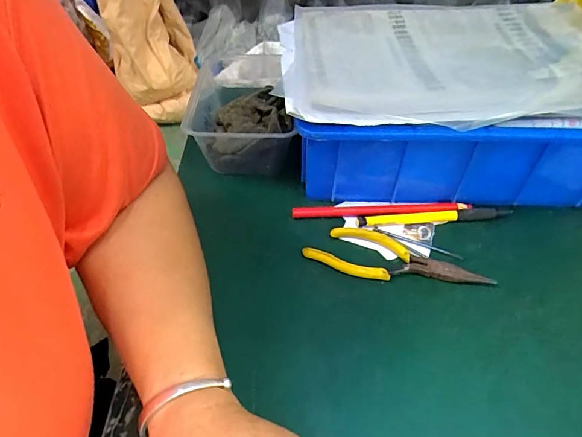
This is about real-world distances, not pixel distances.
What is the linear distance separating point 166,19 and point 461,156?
81.14 inches

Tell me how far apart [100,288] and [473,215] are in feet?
1.029

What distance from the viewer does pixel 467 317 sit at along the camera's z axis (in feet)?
0.986

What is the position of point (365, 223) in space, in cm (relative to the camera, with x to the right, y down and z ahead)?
(6.6, 0.4, 35.7)

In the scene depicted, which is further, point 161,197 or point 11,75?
point 161,197

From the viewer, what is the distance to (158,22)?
1.794 metres

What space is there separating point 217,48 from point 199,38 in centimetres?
10.6

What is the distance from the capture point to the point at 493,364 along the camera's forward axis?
27.8cm

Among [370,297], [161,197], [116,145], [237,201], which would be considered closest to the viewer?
[116,145]

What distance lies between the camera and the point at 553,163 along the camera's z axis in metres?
0.343

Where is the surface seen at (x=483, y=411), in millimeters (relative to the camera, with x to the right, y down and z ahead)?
(120, 121, 256)

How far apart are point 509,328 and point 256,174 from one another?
0.254 m

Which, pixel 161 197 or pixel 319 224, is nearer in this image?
pixel 161 197

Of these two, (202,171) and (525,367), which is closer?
(525,367)

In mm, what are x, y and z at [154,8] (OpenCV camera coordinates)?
(-607, -930, 1722)

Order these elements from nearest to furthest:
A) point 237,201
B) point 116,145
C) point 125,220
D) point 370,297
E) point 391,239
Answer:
1. point 116,145
2. point 125,220
3. point 370,297
4. point 391,239
5. point 237,201

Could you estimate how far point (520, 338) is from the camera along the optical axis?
0.291m

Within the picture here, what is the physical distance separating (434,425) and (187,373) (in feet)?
0.519

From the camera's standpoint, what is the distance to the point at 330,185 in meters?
0.384

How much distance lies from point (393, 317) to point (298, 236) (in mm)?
108

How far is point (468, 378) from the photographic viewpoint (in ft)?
0.890

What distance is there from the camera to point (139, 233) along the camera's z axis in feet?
0.816

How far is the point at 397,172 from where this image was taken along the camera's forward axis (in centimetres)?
35.3
